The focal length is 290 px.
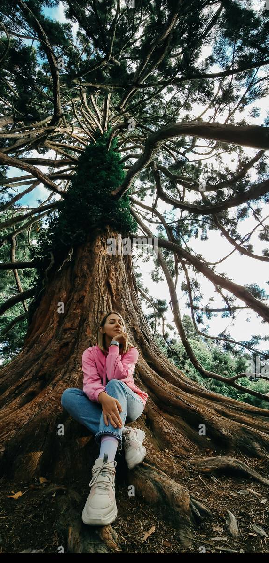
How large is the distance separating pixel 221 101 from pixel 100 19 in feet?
5.45

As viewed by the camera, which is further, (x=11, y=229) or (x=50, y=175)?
(x=11, y=229)

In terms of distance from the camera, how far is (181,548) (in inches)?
54.4

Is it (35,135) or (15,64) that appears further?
(35,135)

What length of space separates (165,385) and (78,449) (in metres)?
0.97

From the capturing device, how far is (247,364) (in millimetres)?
4072

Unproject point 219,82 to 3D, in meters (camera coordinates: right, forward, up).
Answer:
(1.04, 3.41, 2.43)

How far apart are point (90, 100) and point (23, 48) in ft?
14.1

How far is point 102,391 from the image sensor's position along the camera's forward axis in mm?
1805

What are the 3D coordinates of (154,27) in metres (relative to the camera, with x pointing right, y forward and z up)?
(0.21, 2.90, 2.67)

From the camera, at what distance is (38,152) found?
17.6ft

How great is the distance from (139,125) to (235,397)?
7430 mm

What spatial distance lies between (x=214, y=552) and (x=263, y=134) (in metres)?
2.47

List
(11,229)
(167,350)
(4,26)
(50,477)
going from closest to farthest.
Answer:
1. (50,477)
2. (4,26)
3. (167,350)
4. (11,229)

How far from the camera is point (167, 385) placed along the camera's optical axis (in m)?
2.62

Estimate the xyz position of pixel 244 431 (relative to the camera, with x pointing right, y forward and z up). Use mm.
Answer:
(814, 2187, -1111)

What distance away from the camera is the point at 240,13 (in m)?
2.64

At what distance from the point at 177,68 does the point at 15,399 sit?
364cm

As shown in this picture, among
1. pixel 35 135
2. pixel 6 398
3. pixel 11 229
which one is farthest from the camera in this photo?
pixel 11 229

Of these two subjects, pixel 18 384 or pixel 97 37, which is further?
pixel 97 37

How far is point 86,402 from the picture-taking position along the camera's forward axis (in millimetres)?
1865

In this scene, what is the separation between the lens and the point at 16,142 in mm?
3479

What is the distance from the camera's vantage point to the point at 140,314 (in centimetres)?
345
